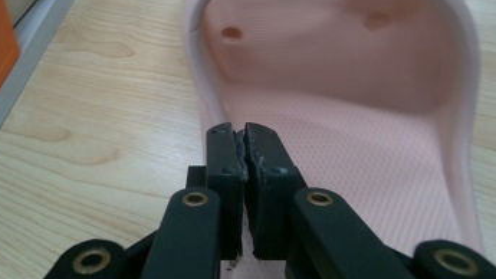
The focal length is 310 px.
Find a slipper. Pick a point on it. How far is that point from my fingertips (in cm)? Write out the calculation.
Where the fingertips would meet: at (238, 151), depth ≈ 11.2 cm
Slipper: at (331, 45), depth ≈ 15.4 cm
Ahead = object depth - fingertip depth = 15.4 - 11.2 = 4.2 cm
Right of the fingertips ≈ 4.9 cm
Down from the fingertips ≈ -5.0 cm
Total distance = sqrt(ahead^2 + right^2 + down^2) = sqrt(4.2^2 + 4.9^2 + (-5.0)^2) = 8.2 cm
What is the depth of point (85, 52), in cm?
19.2
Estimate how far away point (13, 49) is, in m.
0.178
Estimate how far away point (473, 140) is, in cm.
12.2
